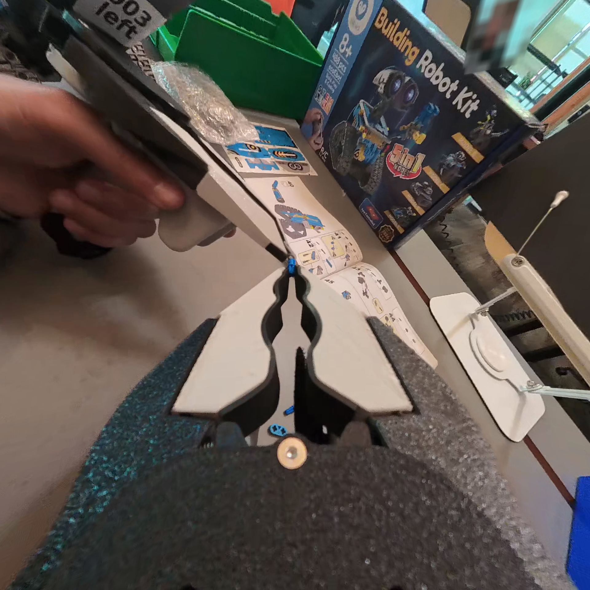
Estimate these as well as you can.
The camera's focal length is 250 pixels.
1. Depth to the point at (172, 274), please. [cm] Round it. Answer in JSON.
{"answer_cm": 24}
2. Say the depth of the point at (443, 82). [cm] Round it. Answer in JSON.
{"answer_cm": 30}
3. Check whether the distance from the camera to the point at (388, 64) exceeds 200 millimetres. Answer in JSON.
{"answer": true}
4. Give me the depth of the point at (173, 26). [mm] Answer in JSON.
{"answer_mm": 439}
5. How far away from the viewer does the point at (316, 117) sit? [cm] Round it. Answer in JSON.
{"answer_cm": 47}
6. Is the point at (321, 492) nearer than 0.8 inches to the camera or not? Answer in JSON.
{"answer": false}
